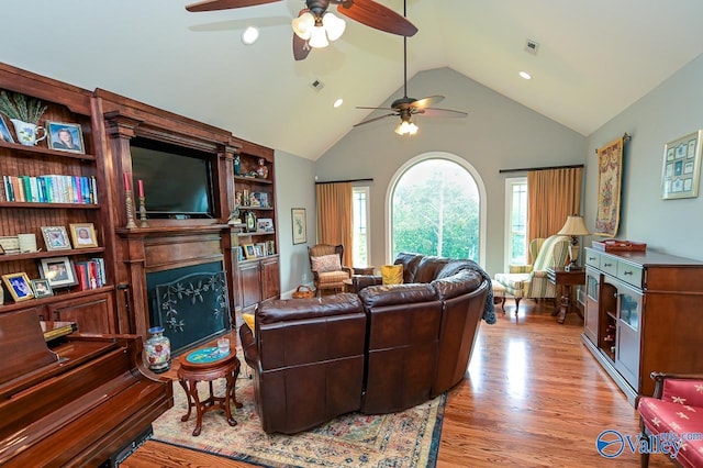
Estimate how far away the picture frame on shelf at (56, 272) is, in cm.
274.2
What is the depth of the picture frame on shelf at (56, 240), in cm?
271.1
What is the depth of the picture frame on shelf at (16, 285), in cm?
246.7
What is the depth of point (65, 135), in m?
2.770
